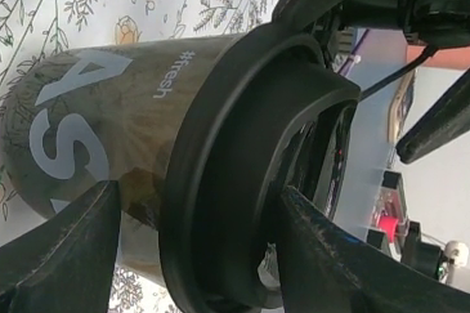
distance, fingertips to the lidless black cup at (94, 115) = 1.5 inches
